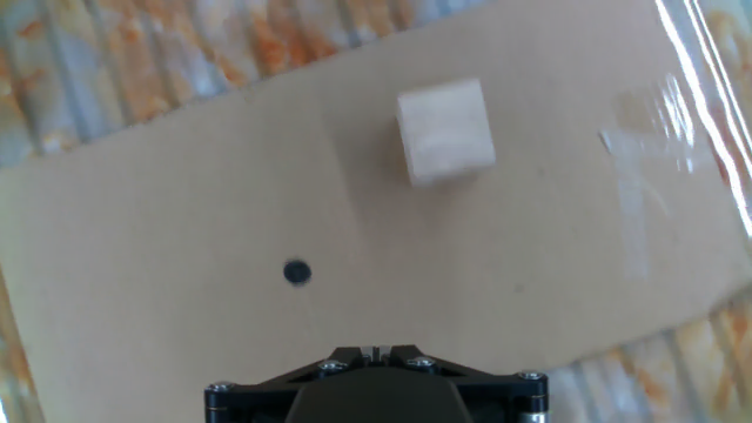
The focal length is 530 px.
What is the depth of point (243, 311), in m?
0.431
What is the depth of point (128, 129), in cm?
44.2
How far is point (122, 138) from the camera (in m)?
0.441
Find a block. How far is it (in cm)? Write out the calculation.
Location: (442, 116)
Endpoints: (435, 85), (454, 175)
Size in pixels = sqrt((454 - 435)**2 + (175 - 85)**2) = 92 px
Physical size ~ 6.5 cm
Depth = focal length * physical size / size in pixels = 530 * 6.5 / 92 = 37.4 cm
